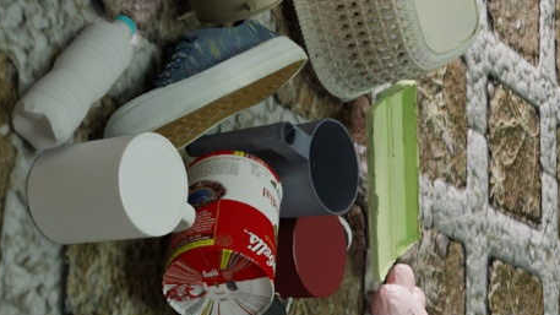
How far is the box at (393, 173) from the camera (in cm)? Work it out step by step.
Opposite edges: (394, 84), (393, 265)
Actual size ≈ 19.1 cm
Size in the image = sqrt((394 - 393)^2 + (265 - 84)^2) = 181 px
Focal length ≈ 1120 px
Distance = focal length * actual size / size in the image = 1120 * 19.1 / 181 = 118.2 cm
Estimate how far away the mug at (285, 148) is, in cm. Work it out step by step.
Opposite edges: (187, 153), (353, 141)
Actual size ≈ 14.5 cm
Size in the image = sqrt((353 - 187)^2 + (153 - 141)^2) = 166 px
Distance = focal length * actual size / size in the image = 1120 * 14.5 / 166 = 97.8 cm
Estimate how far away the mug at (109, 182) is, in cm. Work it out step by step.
Opposite edges: (25, 202), (187, 179)
Actual size ≈ 12.0 cm
Size in the image = sqrt((187 - 25)^2 + (202 - 179)^2) = 164 px
Distance = focal length * actual size / size in the image = 1120 * 12.0 / 164 = 82.0 cm
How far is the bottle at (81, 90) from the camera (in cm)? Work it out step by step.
Opposite edges: (131, 20), (24, 139)
Actual size ≈ 12.0 cm
Size in the image = sqrt((131 - 24)^2 + (139 - 20)^2) = 160 px
Distance = focal length * actual size / size in the image = 1120 * 12.0 / 160 = 84.0 cm
